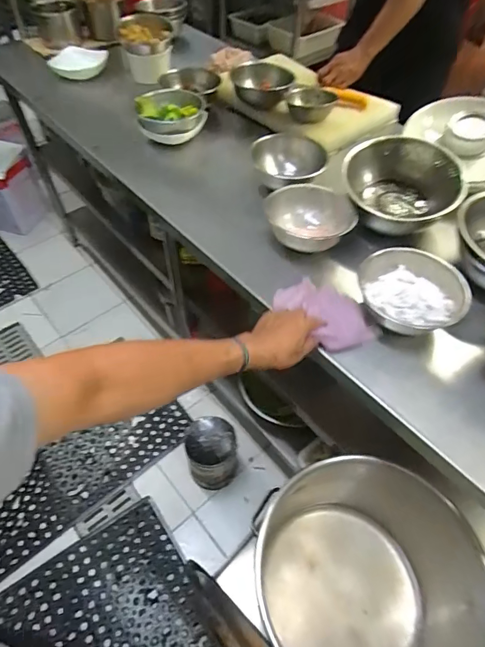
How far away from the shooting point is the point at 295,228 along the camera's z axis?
0.810 meters

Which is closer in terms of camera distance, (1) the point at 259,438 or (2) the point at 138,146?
(2) the point at 138,146

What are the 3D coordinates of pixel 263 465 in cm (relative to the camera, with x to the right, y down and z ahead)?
(7.1, 46.9, 137.1)

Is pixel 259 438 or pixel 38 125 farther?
pixel 38 125

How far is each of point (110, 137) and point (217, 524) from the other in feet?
3.733

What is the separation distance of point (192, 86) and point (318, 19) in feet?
4.207

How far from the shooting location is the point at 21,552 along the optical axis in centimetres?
119.8

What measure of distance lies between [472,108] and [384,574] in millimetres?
977

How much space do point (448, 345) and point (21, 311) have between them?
1663mm

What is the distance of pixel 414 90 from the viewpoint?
1227mm

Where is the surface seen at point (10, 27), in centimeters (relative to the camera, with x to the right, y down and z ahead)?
(-106.0, -135.1, 188.8)

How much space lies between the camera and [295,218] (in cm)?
81.3

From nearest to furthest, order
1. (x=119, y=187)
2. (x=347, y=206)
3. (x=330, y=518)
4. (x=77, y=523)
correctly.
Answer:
(x=347, y=206), (x=330, y=518), (x=119, y=187), (x=77, y=523)

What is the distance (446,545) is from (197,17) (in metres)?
2.362

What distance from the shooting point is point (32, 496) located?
4.195ft

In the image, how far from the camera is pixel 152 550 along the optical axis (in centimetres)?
121.6

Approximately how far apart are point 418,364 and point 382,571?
478 mm

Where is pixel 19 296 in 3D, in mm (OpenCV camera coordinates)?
(-952, -116, 1766)

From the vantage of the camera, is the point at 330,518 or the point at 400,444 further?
the point at 400,444

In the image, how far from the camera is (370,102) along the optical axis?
96.9cm

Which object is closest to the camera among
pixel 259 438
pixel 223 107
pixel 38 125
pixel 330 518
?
pixel 330 518

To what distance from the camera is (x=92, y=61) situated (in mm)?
1163

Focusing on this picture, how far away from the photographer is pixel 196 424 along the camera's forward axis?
4.001ft
